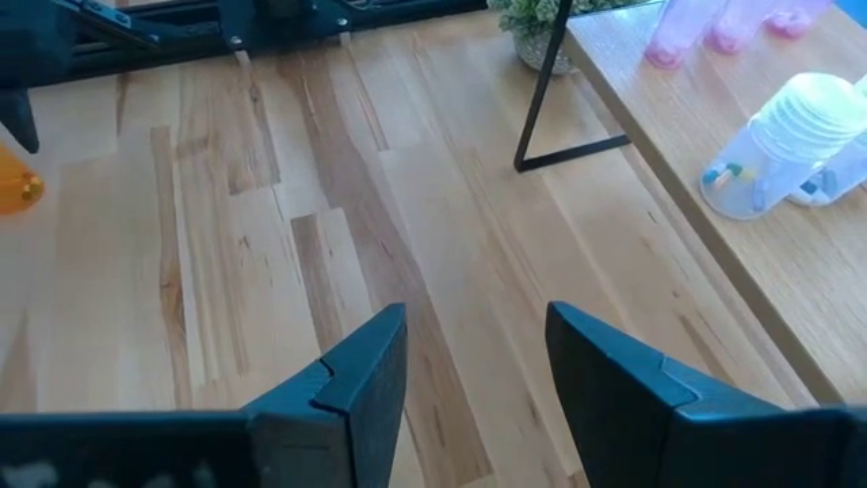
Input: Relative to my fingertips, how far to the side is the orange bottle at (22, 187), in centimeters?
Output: 34.8 centimeters to the left.
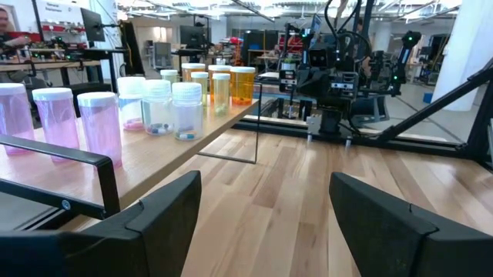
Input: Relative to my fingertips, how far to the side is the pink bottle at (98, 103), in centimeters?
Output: 12.4 centimeters to the left.
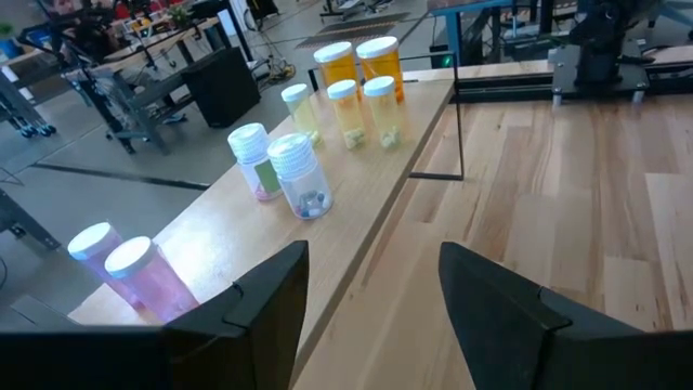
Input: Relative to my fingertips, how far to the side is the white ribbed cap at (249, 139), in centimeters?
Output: 9.1 centimeters to the left.
